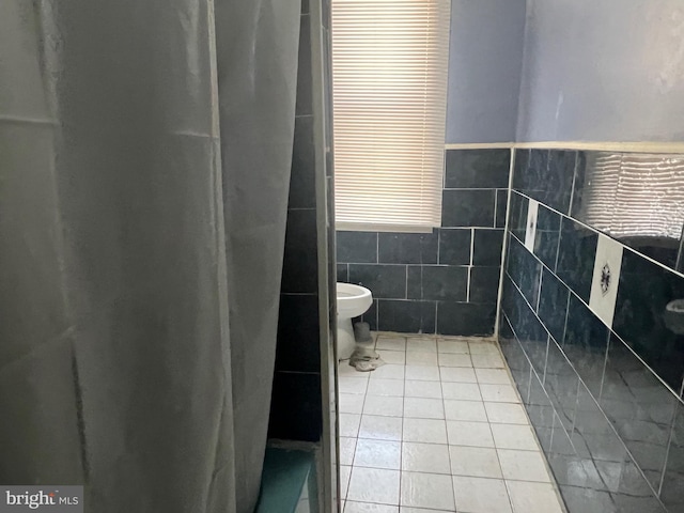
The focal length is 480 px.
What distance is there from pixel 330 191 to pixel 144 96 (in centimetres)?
65

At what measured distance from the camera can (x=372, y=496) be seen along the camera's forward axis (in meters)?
1.73

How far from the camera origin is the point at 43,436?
1.50 ft

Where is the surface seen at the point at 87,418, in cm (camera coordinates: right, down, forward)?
(-27, 17, 51)

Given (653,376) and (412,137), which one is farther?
(412,137)

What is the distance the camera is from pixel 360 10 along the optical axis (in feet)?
8.72

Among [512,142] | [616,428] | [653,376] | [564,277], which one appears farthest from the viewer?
[512,142]

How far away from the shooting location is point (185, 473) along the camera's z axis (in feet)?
2.12

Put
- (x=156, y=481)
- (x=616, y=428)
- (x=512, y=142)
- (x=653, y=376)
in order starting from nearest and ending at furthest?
(x=156, y=481), (x=653, y=376), (x=616, y=428), (x=512, y=142)

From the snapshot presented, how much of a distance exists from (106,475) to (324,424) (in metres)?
0.77

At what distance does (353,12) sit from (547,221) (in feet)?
5.29

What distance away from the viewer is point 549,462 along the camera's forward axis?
73.0 inches

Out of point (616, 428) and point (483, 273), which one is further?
point (483, 273)

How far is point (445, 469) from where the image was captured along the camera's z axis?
186cm

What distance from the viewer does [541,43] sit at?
220 cm

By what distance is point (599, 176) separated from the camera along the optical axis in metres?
1.44

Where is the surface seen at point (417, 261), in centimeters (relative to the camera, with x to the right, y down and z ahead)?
(46, 3, 292)

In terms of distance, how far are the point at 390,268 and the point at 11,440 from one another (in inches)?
102

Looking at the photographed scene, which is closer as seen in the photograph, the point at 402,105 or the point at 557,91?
the point at 557,91

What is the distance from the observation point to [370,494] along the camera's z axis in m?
1.74

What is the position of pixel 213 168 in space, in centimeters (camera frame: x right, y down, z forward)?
(-17, -12, 64)

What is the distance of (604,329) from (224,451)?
3.74ft

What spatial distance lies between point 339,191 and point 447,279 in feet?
2.80
